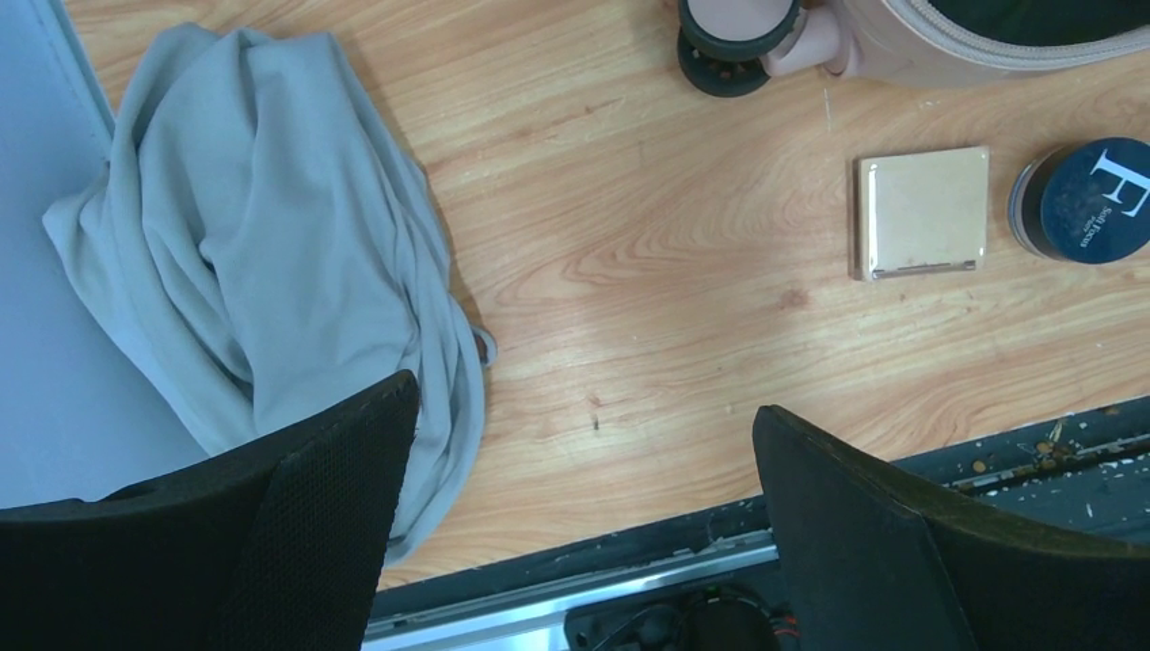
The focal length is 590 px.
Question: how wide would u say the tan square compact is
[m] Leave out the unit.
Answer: 0.071

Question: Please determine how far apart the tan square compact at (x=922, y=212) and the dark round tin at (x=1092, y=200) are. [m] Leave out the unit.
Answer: 0.078

